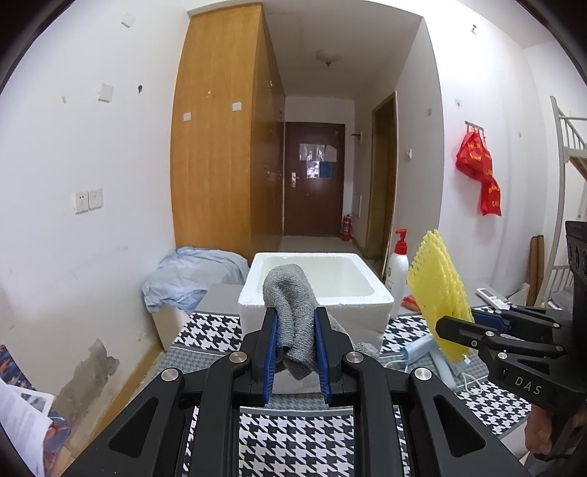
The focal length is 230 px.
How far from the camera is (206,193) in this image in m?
1.387

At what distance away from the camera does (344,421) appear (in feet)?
0.784

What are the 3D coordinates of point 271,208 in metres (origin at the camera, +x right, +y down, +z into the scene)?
(-0.259, -0.509, 2.437)

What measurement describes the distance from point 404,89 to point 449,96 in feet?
2.150

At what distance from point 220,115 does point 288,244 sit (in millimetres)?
2480

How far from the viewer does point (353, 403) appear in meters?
0.067

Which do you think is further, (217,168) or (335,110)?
(335,110)

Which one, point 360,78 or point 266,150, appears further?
point 360,78

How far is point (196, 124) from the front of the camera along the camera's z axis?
4.018 feet

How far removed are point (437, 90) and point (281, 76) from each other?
2.311 m

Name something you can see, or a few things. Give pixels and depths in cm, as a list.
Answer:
- grey sock (292,312): 11.7 cm
- checked tablecloth (294,437): 21.7 cm

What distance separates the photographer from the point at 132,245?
1004mm

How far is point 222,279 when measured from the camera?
1211mm

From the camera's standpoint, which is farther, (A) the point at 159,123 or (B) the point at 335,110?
(B) the point at 335,110

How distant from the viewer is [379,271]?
2544 millimetres

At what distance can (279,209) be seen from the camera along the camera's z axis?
10.983 feet

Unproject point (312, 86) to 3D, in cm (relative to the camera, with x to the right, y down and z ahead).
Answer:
(27.4, -265.0, 281.1)

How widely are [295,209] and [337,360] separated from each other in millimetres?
3942
